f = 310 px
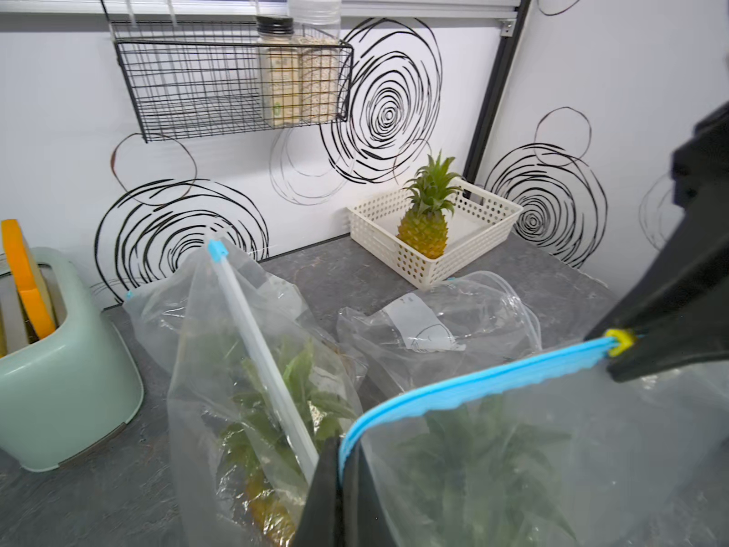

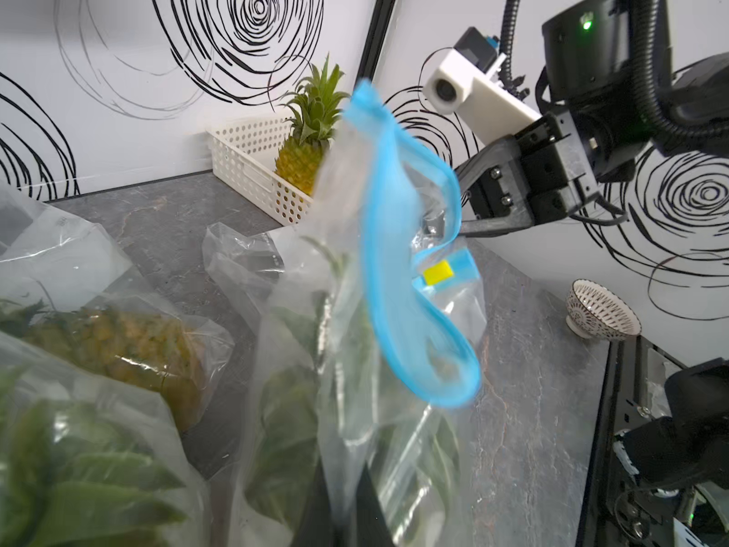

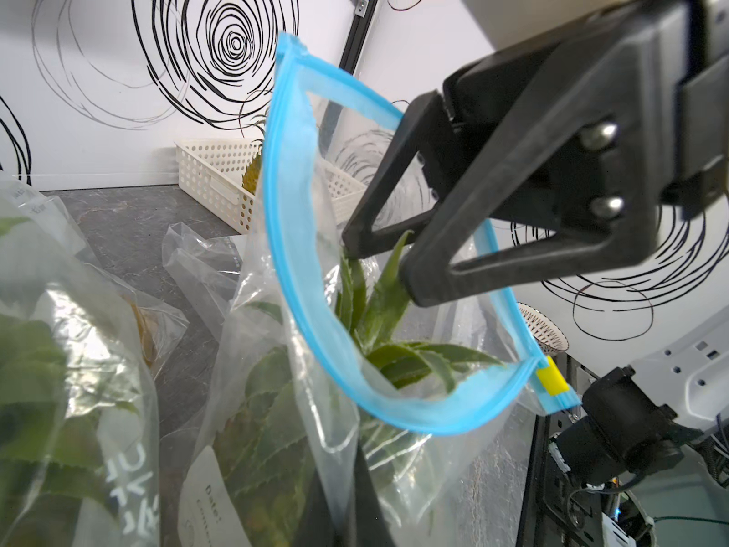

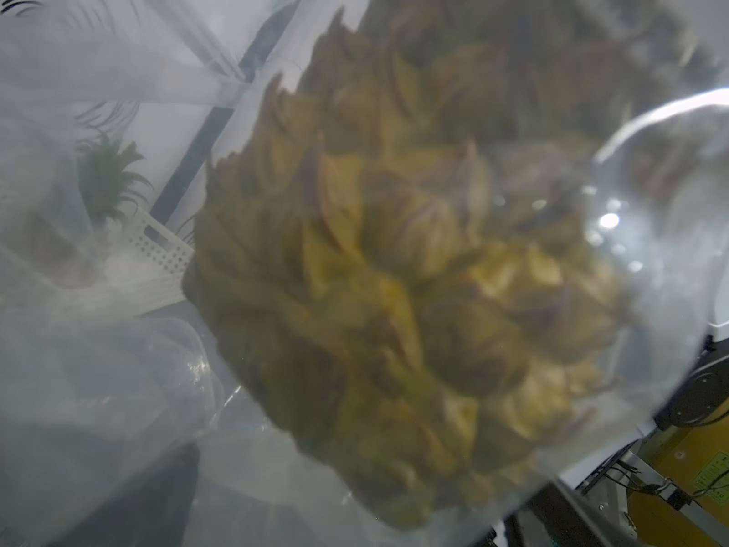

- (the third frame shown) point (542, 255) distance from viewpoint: 10.5 centimetres
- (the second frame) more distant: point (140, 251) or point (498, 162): Point (140, 251)
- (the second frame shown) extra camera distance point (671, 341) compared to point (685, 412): 26.5 centimetres
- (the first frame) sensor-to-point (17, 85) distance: 34.4 centimetres
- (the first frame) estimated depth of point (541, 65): 72.6 centimetres
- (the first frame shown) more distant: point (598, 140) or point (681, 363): Point (598, 140)
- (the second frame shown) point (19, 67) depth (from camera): 32.6 centimetres
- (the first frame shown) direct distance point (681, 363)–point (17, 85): 64.5 centimetres
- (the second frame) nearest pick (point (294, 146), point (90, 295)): Point (90, 295)
